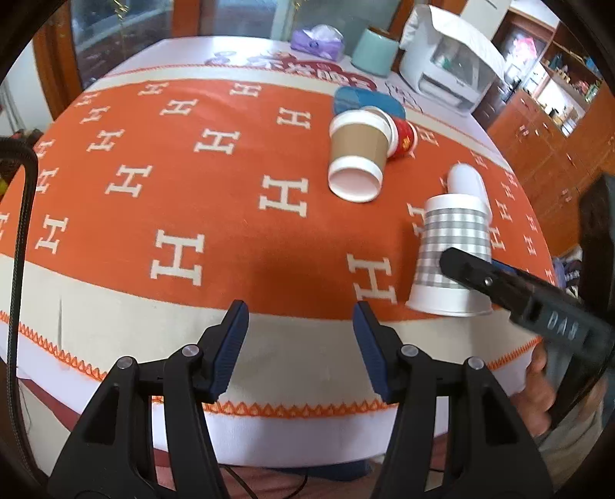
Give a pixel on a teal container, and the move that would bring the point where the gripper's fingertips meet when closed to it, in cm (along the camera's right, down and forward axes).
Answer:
[375, 52], offset (19.2, -53.1, 31.8)

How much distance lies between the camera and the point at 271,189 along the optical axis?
23.4 centimetres

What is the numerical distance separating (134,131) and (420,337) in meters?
0.421

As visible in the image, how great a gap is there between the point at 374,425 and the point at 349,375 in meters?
0.055

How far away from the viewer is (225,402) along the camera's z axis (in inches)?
5.37

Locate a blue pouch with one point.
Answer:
(365, 100)

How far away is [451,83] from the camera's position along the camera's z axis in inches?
17.94

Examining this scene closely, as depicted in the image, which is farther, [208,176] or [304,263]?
[208,176]

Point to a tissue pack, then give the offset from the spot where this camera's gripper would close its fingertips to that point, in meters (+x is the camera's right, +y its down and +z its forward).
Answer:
(317, 40), offset (0.042, -0.568, 0.326)

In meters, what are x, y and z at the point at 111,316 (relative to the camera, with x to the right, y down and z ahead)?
(-0.157, 0.061, 0.141)

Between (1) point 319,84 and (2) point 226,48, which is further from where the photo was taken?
(2) point 226,48

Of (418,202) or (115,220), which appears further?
(418,202)

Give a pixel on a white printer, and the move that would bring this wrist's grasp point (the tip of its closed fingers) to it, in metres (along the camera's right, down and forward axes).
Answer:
[450,65], offset (0.422, -0.537, 0.298)

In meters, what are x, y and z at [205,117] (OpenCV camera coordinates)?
(-0.131, -0.169, 0.271)

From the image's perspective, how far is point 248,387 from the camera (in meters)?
0.147

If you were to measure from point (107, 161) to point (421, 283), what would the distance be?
35.7cm

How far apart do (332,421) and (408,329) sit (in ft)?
0.354

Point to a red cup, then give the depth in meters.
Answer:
(404, 138), 0.262 meters

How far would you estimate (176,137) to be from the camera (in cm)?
24.3

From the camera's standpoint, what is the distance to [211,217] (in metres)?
0.205

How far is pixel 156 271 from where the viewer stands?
0.169 metres

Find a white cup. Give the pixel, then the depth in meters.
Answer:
(467,180), 0.257 meters

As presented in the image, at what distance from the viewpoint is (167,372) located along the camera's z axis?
0.199ft
